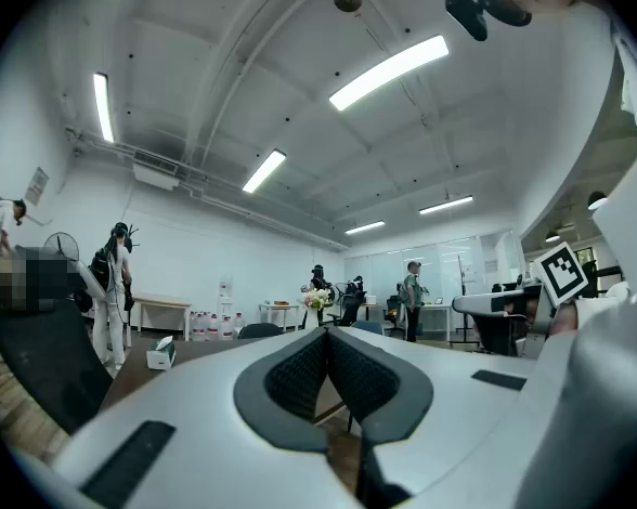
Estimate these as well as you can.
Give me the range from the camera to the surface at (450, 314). 323cm.
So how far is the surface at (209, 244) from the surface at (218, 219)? 61cm.
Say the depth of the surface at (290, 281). 437cm.
